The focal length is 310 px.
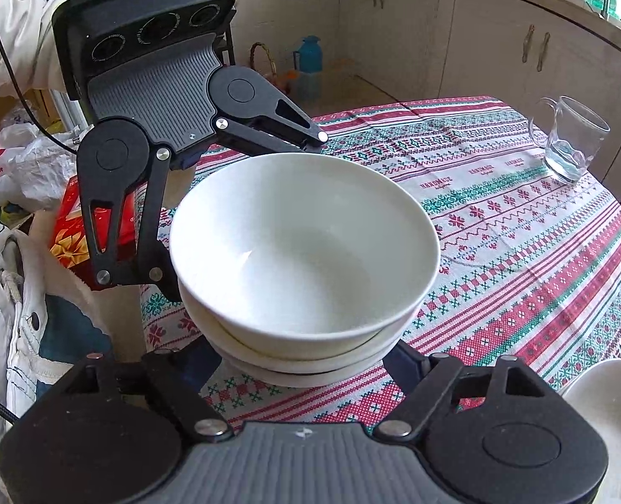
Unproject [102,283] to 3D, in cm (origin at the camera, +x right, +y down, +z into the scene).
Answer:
(-10.5, 1.5, 13.2)

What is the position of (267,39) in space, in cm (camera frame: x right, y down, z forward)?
(-22.5, -116.1, 139.8)

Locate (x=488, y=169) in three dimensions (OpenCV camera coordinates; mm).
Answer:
(199, -94, 299)

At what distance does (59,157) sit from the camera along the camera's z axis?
579mm

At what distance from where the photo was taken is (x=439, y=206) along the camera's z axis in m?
0.26

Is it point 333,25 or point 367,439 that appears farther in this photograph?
point 333,25

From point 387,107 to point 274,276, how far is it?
1.123 feet

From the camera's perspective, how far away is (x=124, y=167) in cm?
13.4

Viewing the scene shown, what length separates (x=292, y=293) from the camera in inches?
5.46

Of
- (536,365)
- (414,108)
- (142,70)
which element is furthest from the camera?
(414,108)

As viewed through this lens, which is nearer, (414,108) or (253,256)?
(253,256)

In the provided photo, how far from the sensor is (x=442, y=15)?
2.829 ft

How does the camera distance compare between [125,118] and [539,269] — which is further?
[539,269]

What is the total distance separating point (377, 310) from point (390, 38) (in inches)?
60.48

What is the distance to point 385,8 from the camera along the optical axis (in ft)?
3.63

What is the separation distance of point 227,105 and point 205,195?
7.3 centimetres

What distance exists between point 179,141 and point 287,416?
6.40 inches

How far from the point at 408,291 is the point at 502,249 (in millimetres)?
173

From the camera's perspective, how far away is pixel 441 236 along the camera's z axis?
0.24 metres

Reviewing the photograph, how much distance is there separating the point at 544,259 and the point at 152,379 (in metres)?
0.30

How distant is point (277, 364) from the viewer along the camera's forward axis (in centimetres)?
9.2

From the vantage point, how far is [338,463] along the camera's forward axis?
45 mm

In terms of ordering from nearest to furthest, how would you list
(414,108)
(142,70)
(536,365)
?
(142,70) → (536,365) → (414,108)
